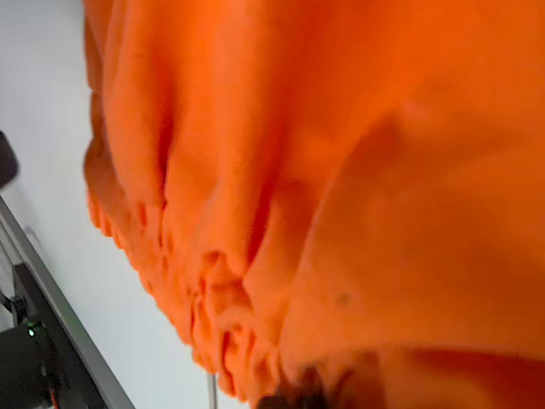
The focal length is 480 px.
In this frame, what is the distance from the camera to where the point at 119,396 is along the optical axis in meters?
0.323

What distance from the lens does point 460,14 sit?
69 millimetres

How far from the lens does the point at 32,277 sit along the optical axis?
0.443 m

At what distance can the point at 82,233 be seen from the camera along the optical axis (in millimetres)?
320

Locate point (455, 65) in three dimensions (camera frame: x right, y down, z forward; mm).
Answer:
(28, -20, 71)

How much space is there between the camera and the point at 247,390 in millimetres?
113

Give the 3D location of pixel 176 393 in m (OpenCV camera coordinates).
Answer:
(-0.046, 0.084, 0.248)

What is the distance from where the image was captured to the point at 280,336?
97 mm

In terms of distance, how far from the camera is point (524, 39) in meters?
0.064

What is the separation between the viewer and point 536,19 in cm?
6.3

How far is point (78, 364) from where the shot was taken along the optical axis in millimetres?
362
